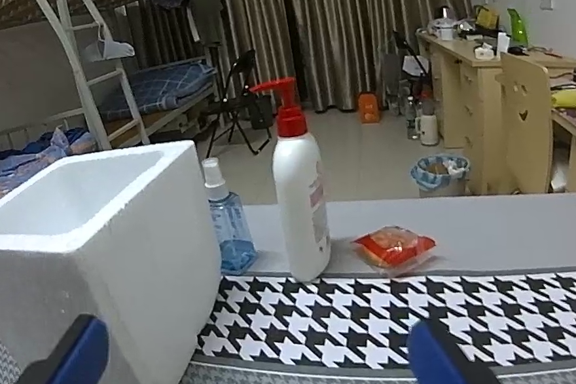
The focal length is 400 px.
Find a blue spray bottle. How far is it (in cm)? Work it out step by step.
Pixel: (225, 204)
Edges: (222, 174), (241, 272)
Size in the image = √((241 - 222)² + (272 - 174)²) = 100 px
True size ≈ 11.0 cm
Depth = focal length × true size / size in the image = 400 × 11.0 / 100 = 44.0 cm
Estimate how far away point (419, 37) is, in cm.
285.8
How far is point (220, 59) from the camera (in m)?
3.77
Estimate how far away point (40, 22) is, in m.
2.69
